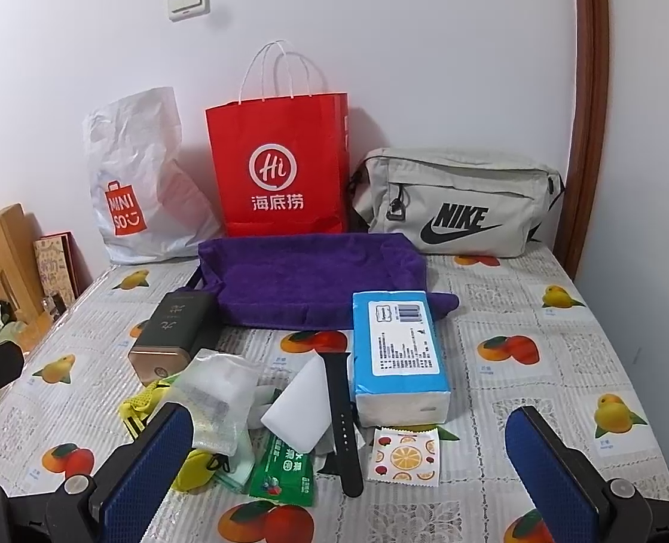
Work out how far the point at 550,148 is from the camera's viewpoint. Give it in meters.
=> 0.655 meters
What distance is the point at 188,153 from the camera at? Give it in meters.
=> 0.732 meters
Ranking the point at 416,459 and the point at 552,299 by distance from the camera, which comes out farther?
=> The point at 552,299
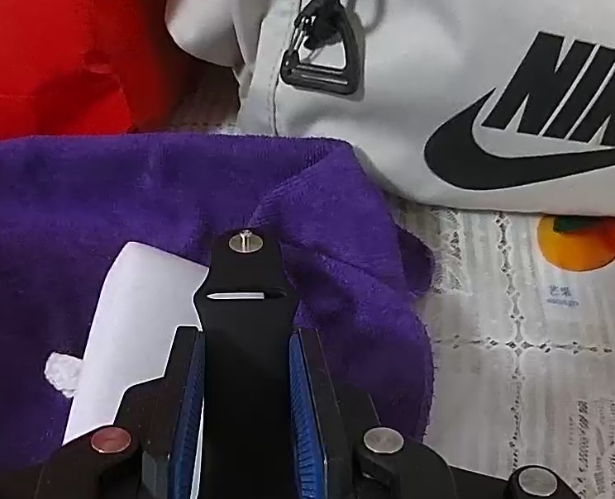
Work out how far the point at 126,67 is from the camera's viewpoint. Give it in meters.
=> 0.219 meters
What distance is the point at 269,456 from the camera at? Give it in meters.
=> 0.110 meters
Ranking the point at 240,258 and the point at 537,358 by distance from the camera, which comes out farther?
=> The point at 537,358
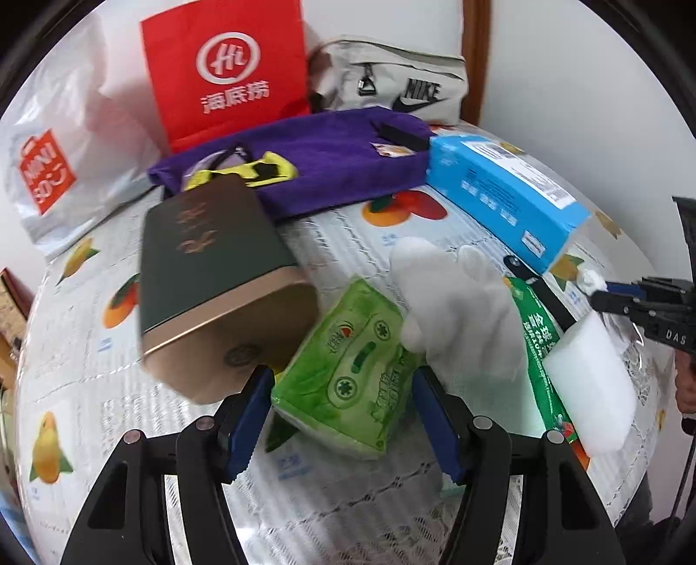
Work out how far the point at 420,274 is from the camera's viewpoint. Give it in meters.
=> 0.106 meters
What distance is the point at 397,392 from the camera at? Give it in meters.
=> 0.107 meters
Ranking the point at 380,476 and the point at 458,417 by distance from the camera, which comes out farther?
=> The point at 380,476
